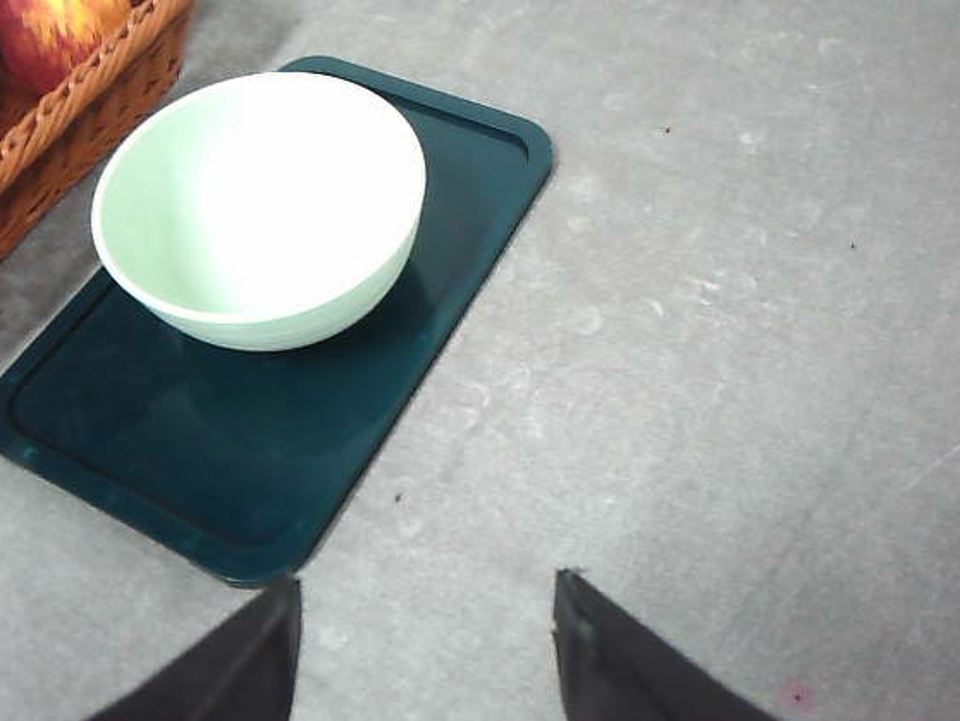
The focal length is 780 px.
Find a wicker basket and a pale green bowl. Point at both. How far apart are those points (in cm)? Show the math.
Wicker basket: at (23, 155), depth ≈ 33.4 cm
Pale green bowl: at (258, 197), depth ≈ 36.4 cm
Difference across the image ≈ 9.4 cm
Depth difference = 36.4 - 33.4 = 3.0 cm
Distance = √(difference across the image² + depth difference²) = √(9.4² + 3.0²) = 9.9 cm
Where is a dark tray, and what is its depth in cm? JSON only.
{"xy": [291, 448], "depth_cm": 32.0}
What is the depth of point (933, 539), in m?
0.29
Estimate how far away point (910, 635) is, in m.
0.28
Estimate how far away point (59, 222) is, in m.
0.39
